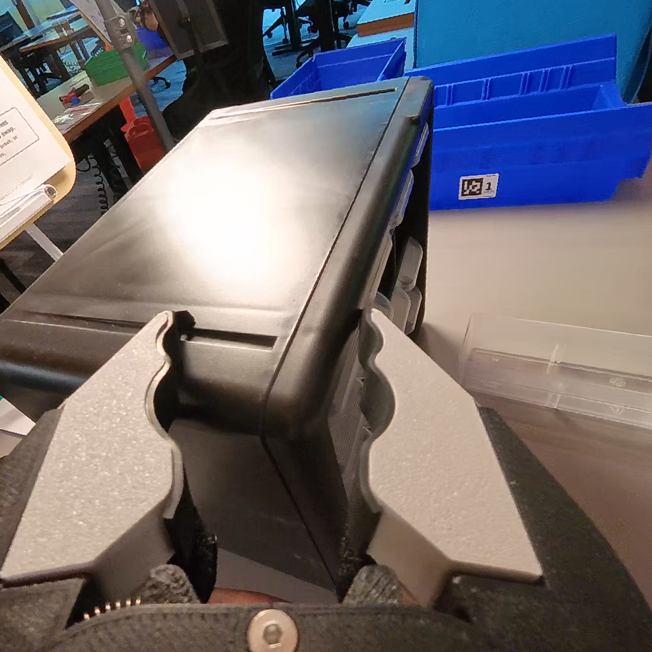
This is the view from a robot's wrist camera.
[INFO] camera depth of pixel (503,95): 63.7 centimetres.
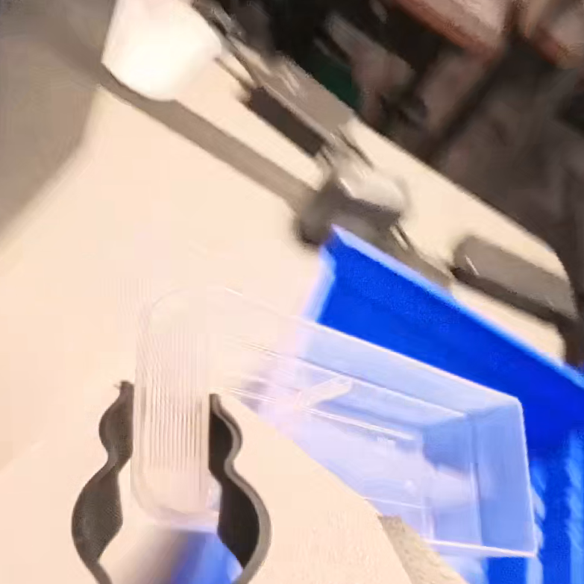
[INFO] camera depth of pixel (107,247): 43.6 centimetres.
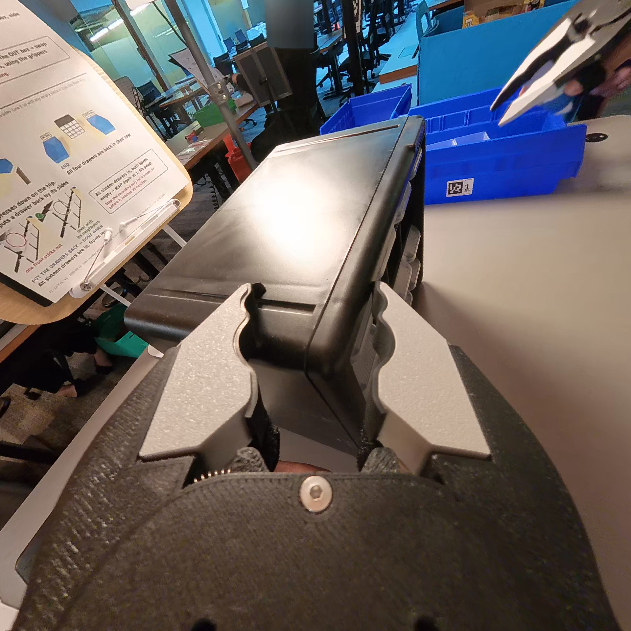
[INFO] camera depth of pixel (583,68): 31.5 centimetres.
